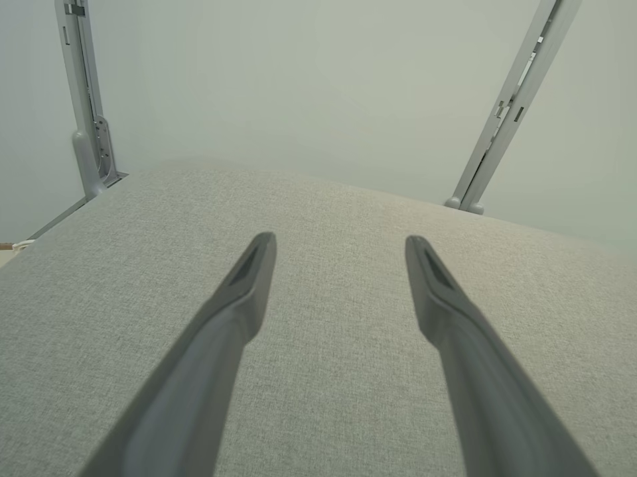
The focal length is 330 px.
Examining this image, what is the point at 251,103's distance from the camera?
78.8 cm

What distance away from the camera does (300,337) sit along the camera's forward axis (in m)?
0.265

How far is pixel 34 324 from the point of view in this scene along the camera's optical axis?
9.64 inches

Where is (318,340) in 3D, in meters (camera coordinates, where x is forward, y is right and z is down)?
(0.266, 0.000, 0.083)

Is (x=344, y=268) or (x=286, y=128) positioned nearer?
(x=344, y=268)

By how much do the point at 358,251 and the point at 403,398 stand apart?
0.533 ft

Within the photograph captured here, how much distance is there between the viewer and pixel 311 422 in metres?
0.220

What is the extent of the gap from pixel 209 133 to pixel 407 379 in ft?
2.622

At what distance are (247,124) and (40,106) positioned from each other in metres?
0.422

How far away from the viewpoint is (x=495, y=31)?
63.1 centimetres

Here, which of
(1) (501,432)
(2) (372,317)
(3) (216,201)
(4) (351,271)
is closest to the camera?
(1) (501,432)

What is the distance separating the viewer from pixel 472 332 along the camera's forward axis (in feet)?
0.229

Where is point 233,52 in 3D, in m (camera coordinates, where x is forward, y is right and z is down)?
(0.726, -0.195, -0.431)

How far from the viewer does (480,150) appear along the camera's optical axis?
778 millimetres

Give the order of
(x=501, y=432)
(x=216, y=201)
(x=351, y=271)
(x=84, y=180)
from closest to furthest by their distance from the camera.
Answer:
(x=501, y=432) < (x=351, y=271) < (x=216, y=201) < (x=84, y=180)

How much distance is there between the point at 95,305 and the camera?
0.865ft

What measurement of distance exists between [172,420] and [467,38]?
0.821 metres

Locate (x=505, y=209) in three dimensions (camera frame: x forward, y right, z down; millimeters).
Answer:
(853, 512, -81)

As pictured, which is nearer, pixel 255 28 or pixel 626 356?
pixel 626 356

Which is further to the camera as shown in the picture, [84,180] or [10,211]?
[84,180]

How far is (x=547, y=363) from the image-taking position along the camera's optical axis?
0.281 m

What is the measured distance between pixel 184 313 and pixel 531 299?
0.354m

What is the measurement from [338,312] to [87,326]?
199 mm
